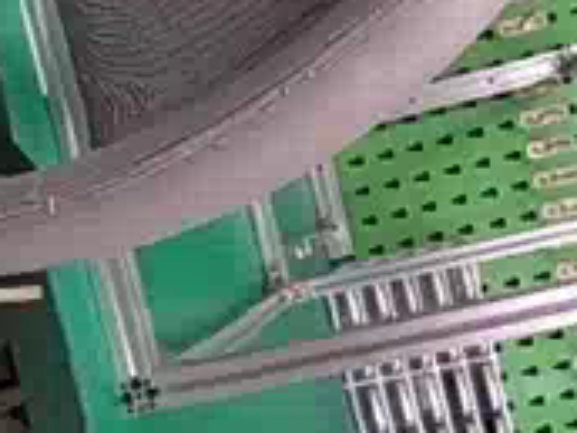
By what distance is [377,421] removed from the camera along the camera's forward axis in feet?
3.46

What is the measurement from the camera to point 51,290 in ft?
1.19

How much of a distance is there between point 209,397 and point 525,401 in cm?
90.7

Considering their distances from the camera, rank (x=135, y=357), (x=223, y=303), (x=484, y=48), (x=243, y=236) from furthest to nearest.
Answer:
(x=484, y=48) → (x=243, y=236) → (x=223, y=303) → (x=135, y=357)

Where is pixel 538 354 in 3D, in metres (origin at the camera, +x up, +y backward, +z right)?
(-0.225, -1.156, 0.409)

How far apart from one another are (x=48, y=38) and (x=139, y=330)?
0.548ft

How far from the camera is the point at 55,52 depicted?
405 millimetres

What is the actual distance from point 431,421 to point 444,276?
0.21m

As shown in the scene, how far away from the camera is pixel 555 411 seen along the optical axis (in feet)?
3.79

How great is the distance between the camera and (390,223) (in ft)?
3.93

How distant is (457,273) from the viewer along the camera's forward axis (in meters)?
1.03

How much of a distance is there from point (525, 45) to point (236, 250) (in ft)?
2.29

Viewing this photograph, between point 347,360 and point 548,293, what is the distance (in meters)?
0.11

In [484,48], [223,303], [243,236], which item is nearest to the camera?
[223,303]

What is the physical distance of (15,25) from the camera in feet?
1.29

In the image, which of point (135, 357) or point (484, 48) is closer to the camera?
point (135, 357)

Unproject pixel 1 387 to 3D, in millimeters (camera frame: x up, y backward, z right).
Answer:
(-305, -1305, -507)

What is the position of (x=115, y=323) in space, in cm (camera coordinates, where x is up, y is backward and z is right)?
(-5.9, -40.2, -9.4)

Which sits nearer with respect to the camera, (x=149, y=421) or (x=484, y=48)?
(x=149, y=421)

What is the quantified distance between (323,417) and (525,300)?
575mm

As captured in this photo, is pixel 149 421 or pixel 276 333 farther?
pixel 276 333

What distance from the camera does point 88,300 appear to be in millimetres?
394

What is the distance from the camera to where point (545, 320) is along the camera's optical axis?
1.171 feet
